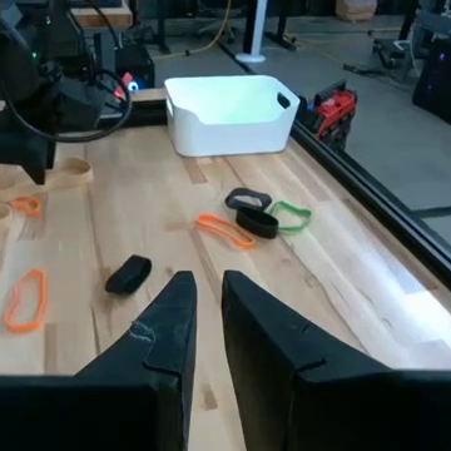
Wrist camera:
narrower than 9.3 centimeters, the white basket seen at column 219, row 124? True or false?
false
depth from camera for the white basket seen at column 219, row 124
59.8 centimeters
